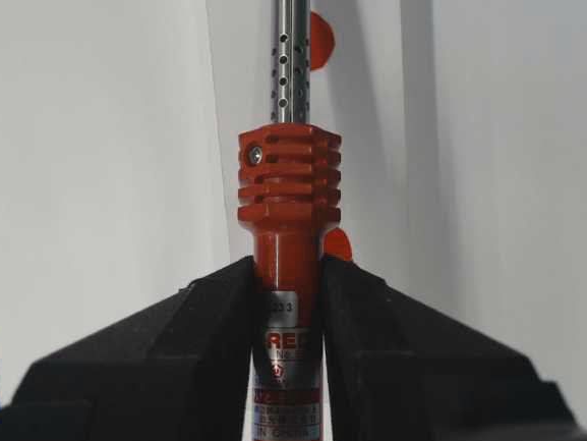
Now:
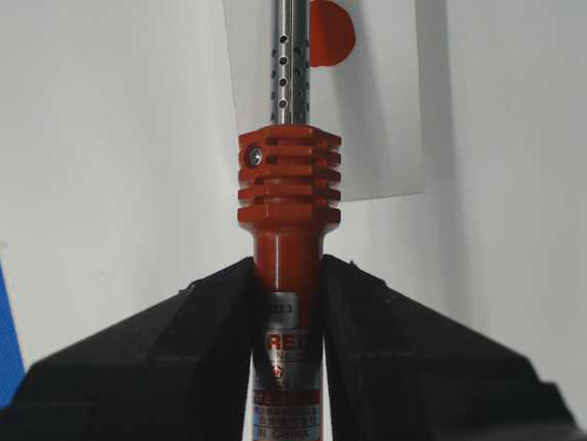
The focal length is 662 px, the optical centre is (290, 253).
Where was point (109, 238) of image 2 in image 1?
hidden
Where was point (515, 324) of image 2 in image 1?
out of view
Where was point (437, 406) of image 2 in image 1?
on the gripper
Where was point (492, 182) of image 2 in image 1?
hidden
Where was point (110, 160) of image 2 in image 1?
hidden
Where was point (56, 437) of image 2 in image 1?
on the gripper
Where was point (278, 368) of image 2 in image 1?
moved
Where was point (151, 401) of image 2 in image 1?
on the gripper
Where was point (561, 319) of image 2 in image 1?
out of view
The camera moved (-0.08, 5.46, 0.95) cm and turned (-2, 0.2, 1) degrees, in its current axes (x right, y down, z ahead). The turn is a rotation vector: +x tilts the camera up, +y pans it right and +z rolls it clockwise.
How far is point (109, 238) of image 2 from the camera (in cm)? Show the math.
Same point in image 1: hidden, so can't triangulate
Depth by eye ≈ 21.7 cm
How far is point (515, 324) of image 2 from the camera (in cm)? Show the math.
Same point in image 1: out of view, so can't triangulate
Depth by eye ≈ 22.3 cm
